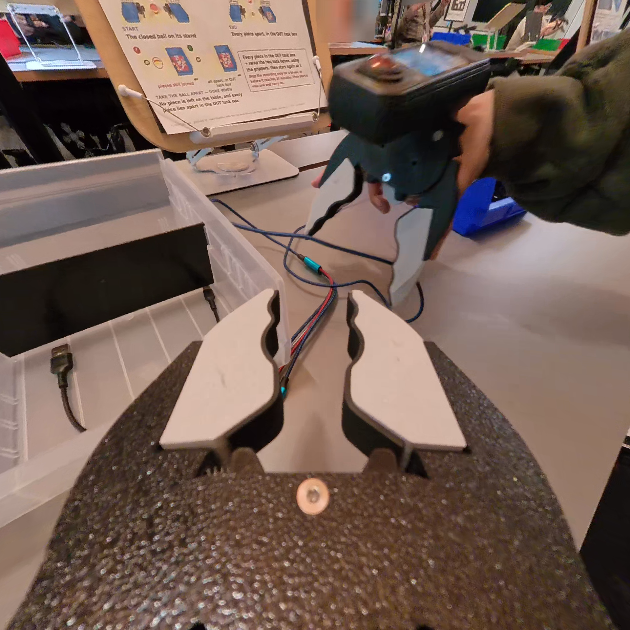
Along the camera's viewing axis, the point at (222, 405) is 70 mm out.
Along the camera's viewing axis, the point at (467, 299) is 319 mm out.
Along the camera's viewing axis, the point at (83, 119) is 1296 mm out.
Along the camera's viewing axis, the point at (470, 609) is 37 mm out.
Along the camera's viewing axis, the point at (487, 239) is 410 mm out.
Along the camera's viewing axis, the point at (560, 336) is 287 mm out.
